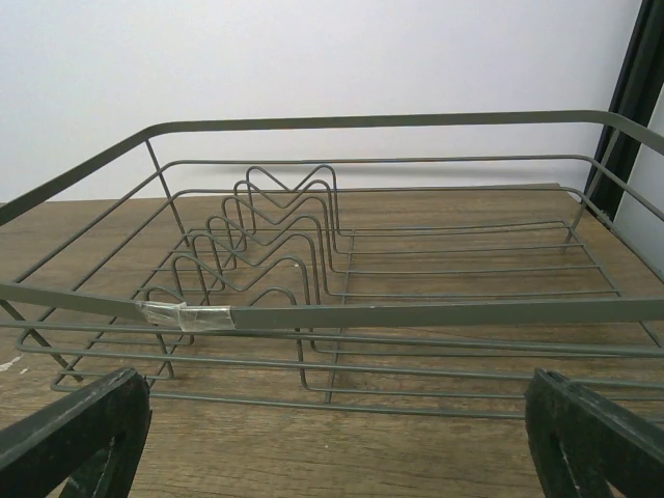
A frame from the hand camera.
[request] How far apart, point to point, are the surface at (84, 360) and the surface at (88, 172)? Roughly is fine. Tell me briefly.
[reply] Just about 14 cm.
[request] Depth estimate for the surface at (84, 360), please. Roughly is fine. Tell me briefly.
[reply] Depth: 28 cm.
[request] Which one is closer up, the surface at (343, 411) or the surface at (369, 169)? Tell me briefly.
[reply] The surface at (343, 411), by the look of it.
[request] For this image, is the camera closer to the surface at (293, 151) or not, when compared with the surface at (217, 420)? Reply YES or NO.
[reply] NO
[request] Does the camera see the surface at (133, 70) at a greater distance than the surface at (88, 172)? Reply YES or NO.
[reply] YES
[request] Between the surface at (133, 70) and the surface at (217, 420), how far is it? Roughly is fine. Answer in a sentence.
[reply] That's roughly 40 cm.
